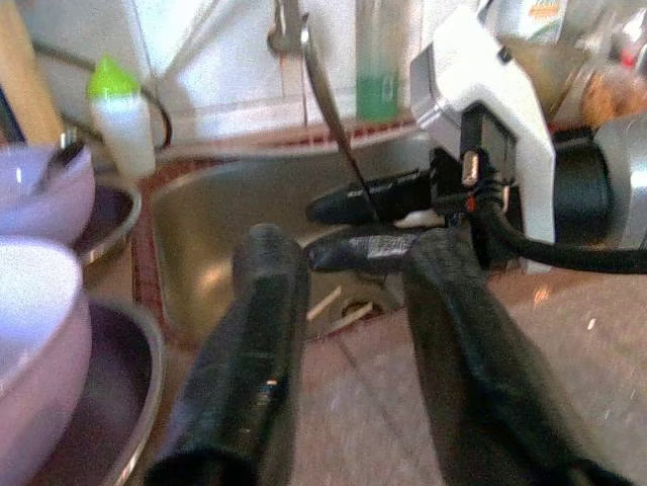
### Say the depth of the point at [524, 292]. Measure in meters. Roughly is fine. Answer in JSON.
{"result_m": 0.23}

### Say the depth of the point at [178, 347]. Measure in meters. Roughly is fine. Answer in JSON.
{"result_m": 0.21}

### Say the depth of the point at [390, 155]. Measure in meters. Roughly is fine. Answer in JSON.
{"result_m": 0.55}

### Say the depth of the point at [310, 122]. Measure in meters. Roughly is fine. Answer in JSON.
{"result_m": 0.59}

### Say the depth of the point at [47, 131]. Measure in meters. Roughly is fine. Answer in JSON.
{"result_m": 0.34}

